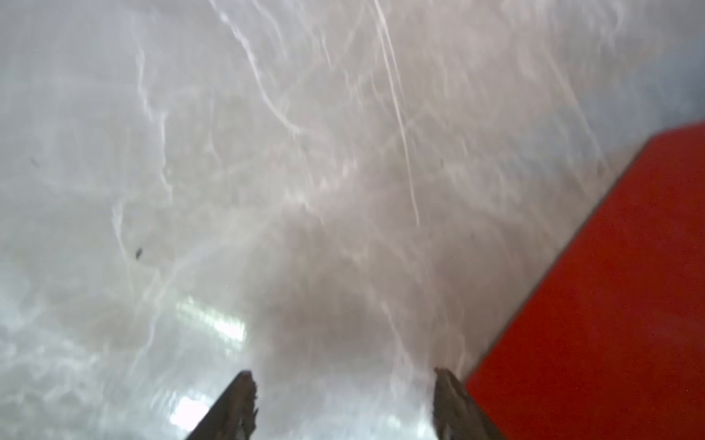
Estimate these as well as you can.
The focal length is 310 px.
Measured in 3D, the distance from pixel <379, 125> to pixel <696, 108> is 17.8 centimeters.
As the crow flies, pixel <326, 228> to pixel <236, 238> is 3.8 centimeters.
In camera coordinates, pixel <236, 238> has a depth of 13.3 centimeters.
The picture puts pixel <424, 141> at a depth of 14.9 centimeters.
